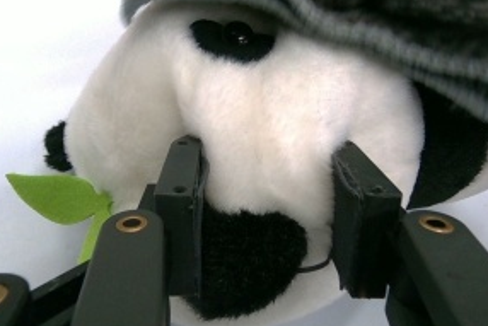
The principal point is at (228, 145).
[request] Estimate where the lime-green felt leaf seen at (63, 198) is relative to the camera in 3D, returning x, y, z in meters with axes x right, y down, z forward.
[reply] (-0.053, 0.017, 0.120)
